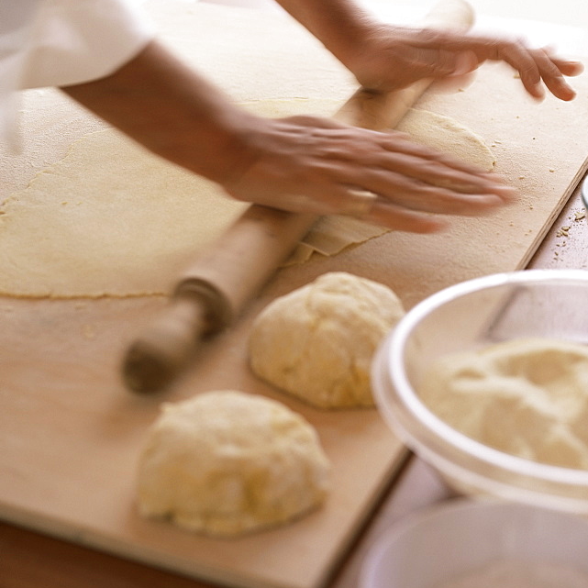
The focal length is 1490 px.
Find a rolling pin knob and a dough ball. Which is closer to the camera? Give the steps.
Rolling pin knob: pixel (175, 336), depth ≈ 89.9 cm
Dough ball: pixel (231, 464), depth ≈ 80.2 cm
Comparison: 80.2 < 89.9
Answer: dough ball
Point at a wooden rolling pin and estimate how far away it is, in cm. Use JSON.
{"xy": [254, 246], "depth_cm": 98.7}
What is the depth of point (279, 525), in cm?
81.6
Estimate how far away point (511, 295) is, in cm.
88.4
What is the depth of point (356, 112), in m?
1.173
